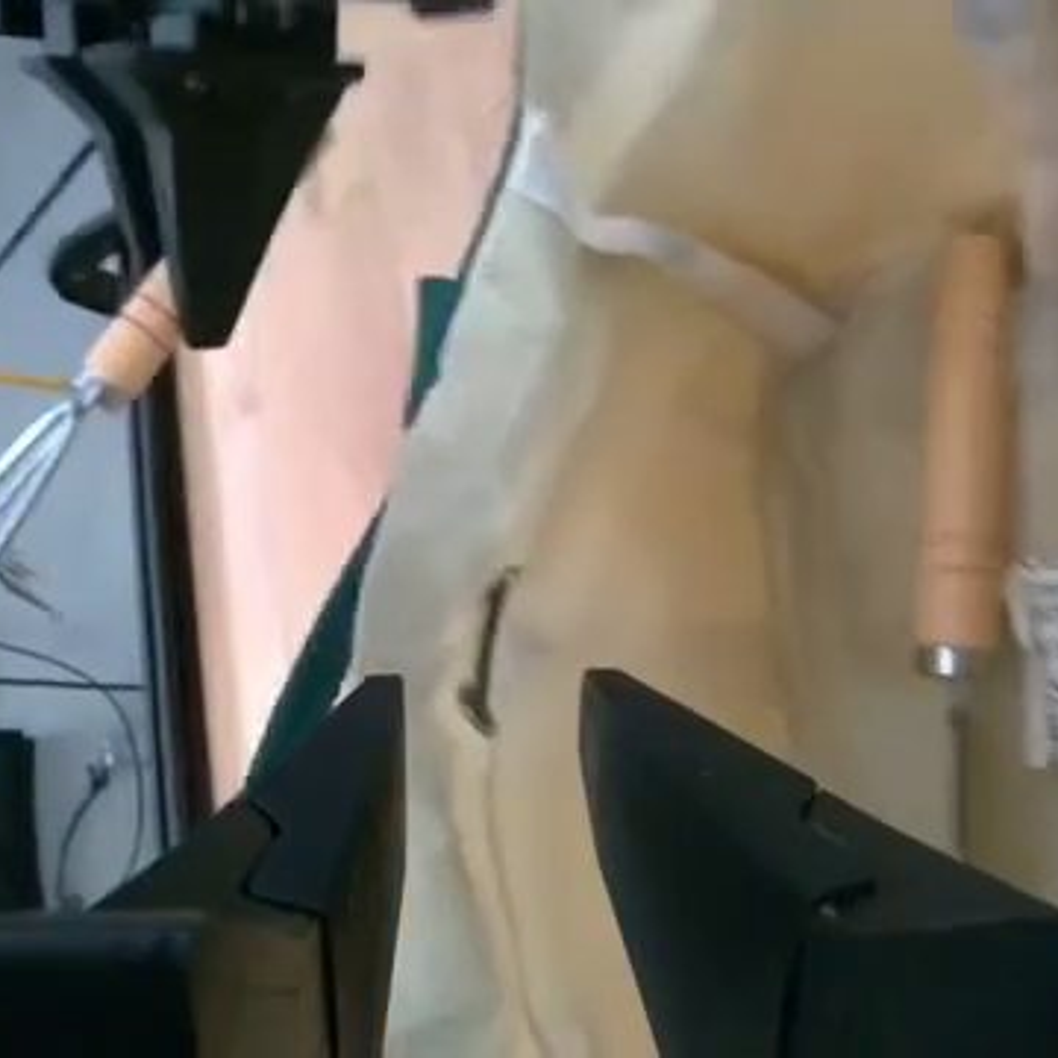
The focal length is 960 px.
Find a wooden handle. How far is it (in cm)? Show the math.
Position in the image: (971, 380)
Opposite edges: (959, 648), (983, 237)
Size in pixels = √((983 - 959)² + (648 - 237)²) = 412 px
True size ≈ 9.5 cm
Depth = focal length · true size / size in pixels = 960 · 9.5 / 412 = 22.1 cm
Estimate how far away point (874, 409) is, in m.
0.238
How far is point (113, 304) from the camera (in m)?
0.564
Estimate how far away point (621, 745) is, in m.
0.090
